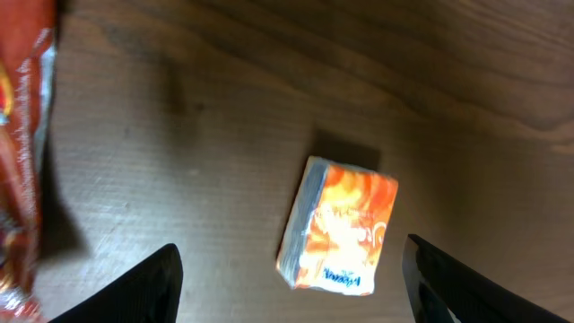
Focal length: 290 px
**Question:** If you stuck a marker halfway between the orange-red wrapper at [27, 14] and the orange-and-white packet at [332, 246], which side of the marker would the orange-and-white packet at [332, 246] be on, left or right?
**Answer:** Right

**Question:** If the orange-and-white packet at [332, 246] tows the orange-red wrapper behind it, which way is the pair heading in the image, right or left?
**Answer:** Right

